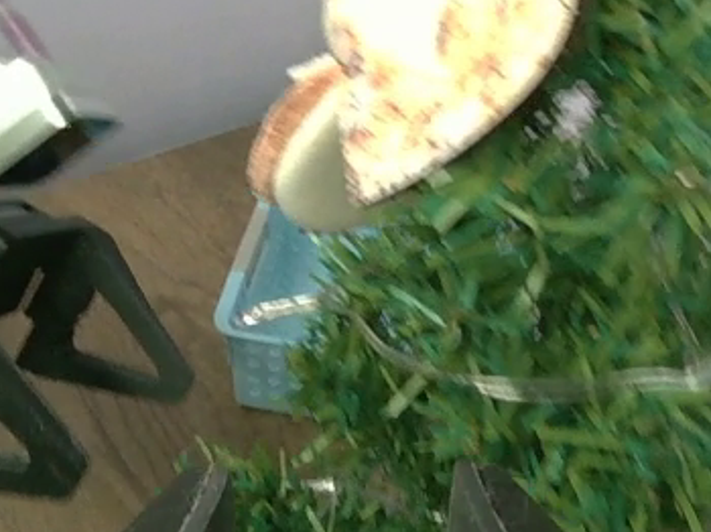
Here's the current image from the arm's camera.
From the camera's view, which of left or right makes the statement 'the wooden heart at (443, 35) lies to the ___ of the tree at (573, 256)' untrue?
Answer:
Right
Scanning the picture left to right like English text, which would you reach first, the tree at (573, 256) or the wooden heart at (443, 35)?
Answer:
The wooden heart
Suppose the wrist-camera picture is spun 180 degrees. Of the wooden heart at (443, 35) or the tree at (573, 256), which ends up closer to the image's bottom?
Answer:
The wooden heart
